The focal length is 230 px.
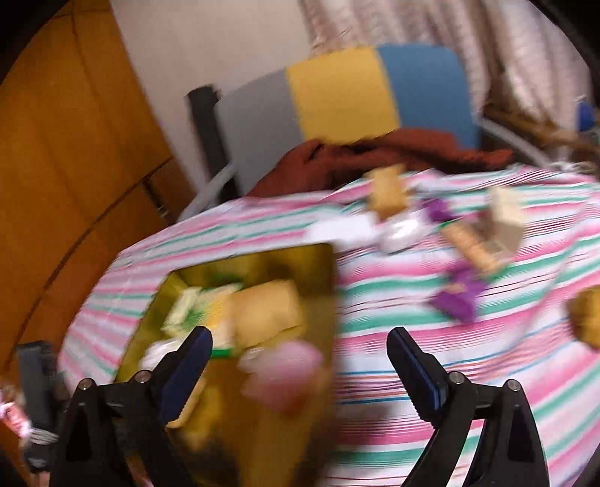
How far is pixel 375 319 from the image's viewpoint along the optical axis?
20.6cm

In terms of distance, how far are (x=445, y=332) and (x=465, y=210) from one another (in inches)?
8.43

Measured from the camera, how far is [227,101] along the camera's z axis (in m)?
0.88

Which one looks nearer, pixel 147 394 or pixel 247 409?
pixel 147 394

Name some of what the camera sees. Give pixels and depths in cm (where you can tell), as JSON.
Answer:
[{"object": "white packet", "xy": [401, 229], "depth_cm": 24.7}, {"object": "purple wrapper", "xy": [458, 299], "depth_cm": 17.3}, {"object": "beige box", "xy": [507, 221]}]

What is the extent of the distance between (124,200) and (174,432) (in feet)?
3.53

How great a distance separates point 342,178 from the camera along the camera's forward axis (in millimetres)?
512

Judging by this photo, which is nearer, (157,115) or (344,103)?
(344,103)

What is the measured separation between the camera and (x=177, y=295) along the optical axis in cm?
31.6

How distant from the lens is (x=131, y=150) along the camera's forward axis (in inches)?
35.63

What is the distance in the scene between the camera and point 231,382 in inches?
7.85

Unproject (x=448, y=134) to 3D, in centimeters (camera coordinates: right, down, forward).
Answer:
(36.7, -28.1, 44.1)

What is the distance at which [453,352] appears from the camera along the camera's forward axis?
150mm

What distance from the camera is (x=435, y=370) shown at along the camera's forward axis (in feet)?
0.22

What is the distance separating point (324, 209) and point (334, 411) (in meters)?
0.31

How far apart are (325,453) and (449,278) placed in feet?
0.68

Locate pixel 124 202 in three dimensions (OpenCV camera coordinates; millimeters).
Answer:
(-833, -217, 862)

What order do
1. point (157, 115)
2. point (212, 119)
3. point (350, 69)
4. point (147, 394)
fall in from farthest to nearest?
point (157, 115), point (212, 119), point (350, 69), point (147, 394)
